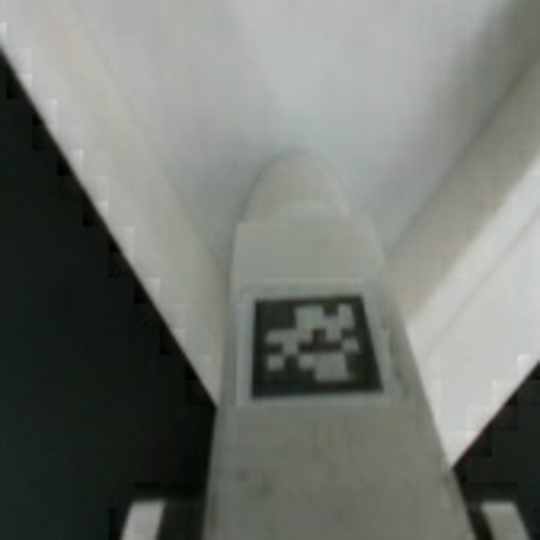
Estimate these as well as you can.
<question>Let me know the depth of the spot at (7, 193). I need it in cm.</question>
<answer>14 cm</answer>
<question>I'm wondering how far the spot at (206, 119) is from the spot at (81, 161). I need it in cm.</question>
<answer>4 cm</answer>
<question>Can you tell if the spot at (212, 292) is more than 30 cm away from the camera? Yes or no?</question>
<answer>no</answer>
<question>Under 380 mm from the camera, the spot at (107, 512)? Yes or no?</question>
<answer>yes</answer>
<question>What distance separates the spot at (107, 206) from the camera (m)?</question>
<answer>0.11 m</answer>
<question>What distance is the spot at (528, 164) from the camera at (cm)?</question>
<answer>12 cm</answer>
